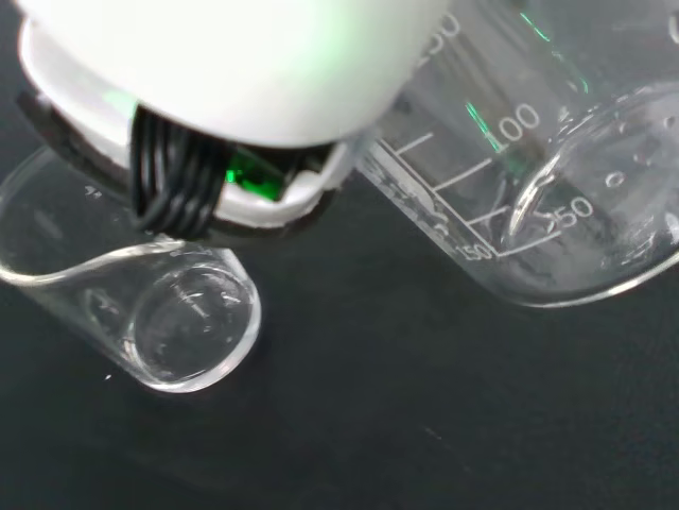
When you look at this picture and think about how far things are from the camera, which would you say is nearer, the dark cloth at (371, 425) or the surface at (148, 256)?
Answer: The dark cloth at (371, 425).
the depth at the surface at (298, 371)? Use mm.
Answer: 273 millimeters.
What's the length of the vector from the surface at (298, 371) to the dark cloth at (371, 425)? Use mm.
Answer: 40 millimeters.
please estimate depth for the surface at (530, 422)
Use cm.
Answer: 23.8 centimeters.
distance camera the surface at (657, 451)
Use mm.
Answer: 223 millimeters.
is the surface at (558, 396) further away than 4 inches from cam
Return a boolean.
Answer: True
